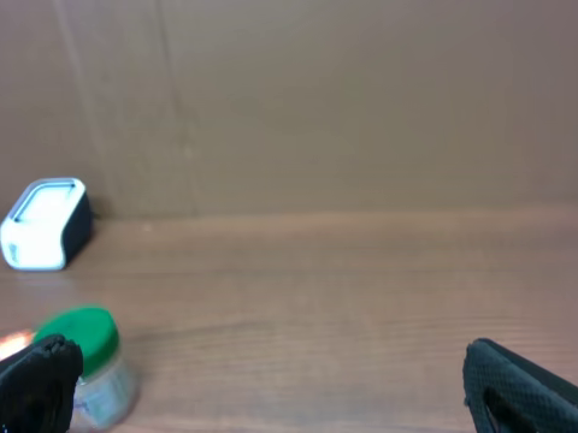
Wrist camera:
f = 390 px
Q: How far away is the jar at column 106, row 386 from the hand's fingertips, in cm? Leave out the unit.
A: 27.8
